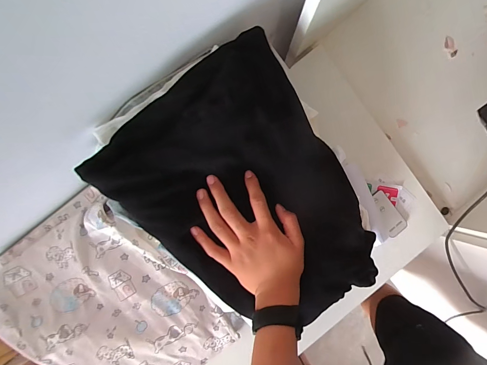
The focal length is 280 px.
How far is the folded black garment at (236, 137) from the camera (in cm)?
36.7
